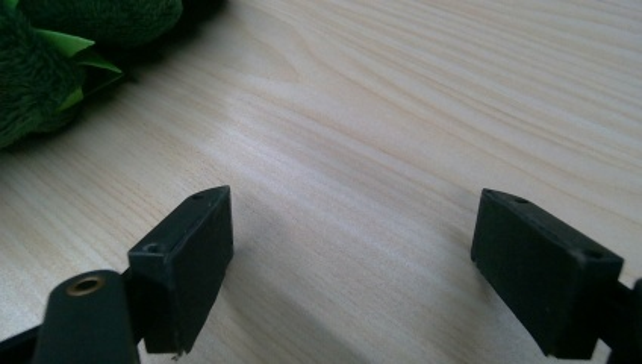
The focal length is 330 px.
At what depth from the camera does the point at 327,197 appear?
0.377 ft

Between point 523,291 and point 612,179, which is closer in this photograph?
point 523,291

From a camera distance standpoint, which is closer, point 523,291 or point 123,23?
point 523,291

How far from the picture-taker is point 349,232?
10.8 centimetres

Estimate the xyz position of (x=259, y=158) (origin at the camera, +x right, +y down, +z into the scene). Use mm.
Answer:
(-23, -9, 123)

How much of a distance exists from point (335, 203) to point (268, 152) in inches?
1.29

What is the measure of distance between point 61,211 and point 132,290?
76mm

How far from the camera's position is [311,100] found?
13.7 centimetres

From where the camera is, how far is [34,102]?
4.19 inches

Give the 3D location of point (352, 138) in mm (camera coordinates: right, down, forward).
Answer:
(12, -17, 127)

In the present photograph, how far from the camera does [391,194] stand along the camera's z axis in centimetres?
11.5

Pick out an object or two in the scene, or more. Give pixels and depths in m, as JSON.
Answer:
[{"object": "plush toy", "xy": [47, 78], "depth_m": 0.106}]

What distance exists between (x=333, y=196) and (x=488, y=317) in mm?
60

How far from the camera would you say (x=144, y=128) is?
5.11 inches

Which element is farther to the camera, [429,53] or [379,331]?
[429,53]

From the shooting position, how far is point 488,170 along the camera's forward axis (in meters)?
0.120

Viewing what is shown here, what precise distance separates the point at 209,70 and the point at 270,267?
94 millimetres

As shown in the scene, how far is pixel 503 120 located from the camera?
13.2 cm
